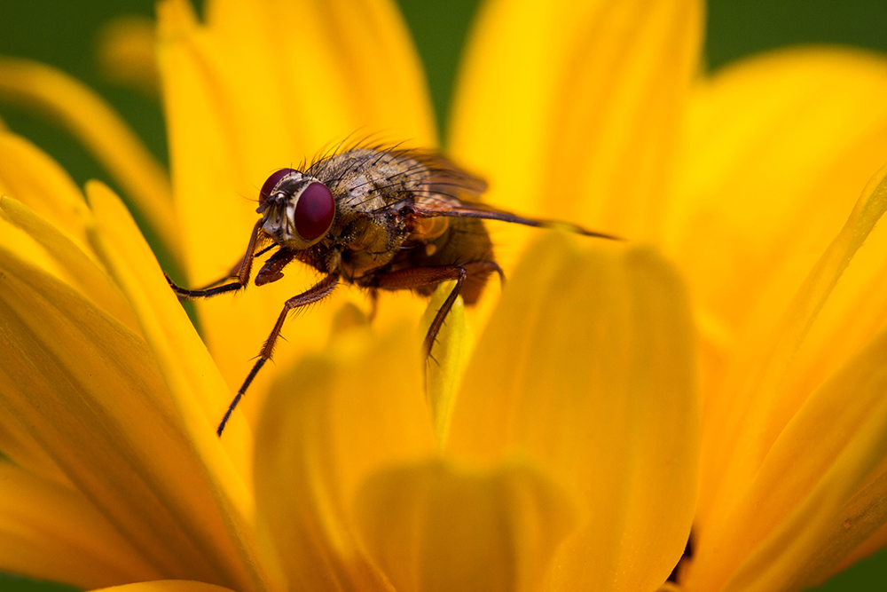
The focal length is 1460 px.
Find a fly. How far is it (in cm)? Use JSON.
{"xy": [370, 232], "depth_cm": 3.6}
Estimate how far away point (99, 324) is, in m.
0.026
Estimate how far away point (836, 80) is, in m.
0.039
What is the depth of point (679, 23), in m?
0.036
